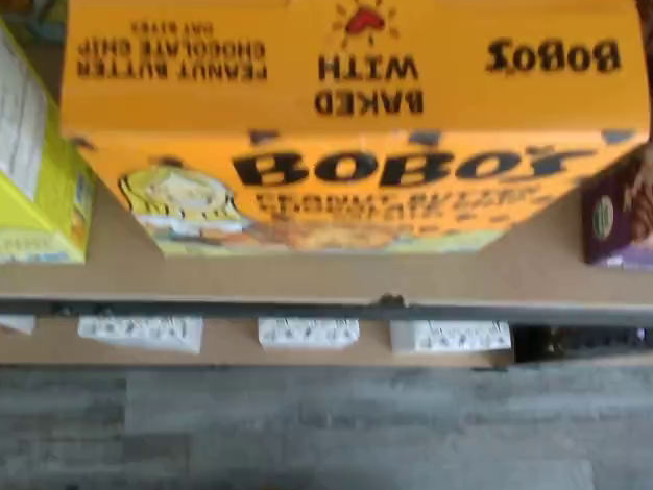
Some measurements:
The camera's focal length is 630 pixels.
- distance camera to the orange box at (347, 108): 0.163 m
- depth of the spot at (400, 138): 0.165 m
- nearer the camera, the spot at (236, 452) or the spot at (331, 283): the spot at (331, 283)
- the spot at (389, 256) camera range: 0.310 m
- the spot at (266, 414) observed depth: 0.977 m
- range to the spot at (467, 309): 0.325 m
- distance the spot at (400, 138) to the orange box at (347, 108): 0.016 m
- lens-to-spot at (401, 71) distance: 0.164 m
